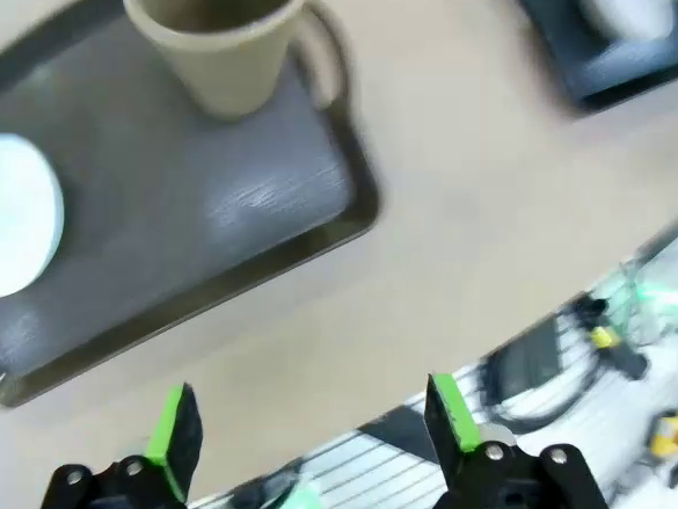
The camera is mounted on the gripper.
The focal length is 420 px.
**Is the camera closer to the tan-brown cup seen at (217,36) than to the pale blue bowl seen at (14,216)?**
yes

**What is the depth value of the spot at pixel (223,124)?**
311mm

**Given the spot at pixel (252,484) and the spot at pixel (545,370), return the one farther from the camera.**
the spot at pixel (545,370)

**Which is the closer of the two, the spot at pixel (563,471) or the spot at pixel (326,486)?**
the spot at pixel (563,471)

**What's the range from the camera to the spot at pixel (243,335)?**
331mm

**Report the depth value at the spot at pixel (278,58).**
221mm

**I want to know how far the tan-brown cup seen at (217,36) is from the pale blue bowl seen at (14,216).**
218mm

